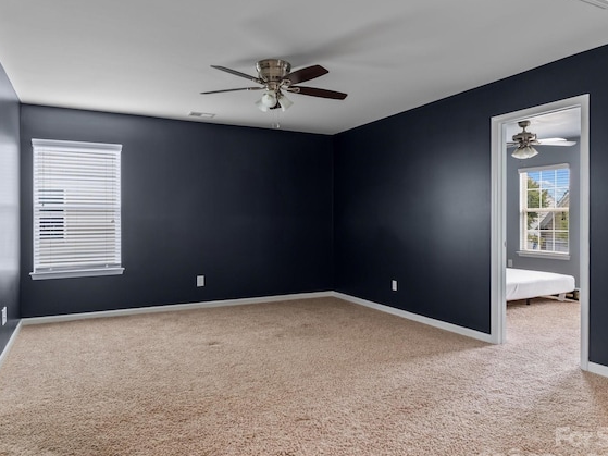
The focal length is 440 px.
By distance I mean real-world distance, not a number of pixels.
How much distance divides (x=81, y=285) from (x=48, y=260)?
1.47 feet

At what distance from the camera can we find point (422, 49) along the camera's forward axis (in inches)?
131

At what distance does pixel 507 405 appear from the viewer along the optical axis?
269 cm

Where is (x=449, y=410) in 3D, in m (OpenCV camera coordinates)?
(0.88, 1.10, 2.62)

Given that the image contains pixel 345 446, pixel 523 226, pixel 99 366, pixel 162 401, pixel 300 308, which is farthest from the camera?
pixel 523 226

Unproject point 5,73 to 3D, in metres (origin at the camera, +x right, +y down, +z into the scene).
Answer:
(-2.61, -1.35, 3.99)

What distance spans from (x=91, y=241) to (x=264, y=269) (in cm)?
223

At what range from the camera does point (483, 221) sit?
14.0ft

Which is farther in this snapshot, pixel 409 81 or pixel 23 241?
pixel 23 241

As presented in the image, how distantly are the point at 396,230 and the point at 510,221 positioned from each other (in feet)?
11.5

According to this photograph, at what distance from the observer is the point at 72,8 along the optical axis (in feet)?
8.97

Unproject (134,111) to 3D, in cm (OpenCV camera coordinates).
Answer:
(-202, -139, 538)

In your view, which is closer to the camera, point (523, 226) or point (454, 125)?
point (454, 125)

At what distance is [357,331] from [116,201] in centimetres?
327

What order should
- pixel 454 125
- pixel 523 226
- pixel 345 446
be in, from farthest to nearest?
pixel 523 226, pixel 454 125, pixel 345 446

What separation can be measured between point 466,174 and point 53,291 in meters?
4.73

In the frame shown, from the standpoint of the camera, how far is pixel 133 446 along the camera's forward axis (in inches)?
89.6

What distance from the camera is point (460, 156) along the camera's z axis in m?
4.53

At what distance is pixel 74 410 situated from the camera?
107 inches

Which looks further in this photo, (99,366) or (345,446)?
(99,366)

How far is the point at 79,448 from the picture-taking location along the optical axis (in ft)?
7.42

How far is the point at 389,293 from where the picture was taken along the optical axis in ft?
18.3

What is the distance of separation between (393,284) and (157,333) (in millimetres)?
2810
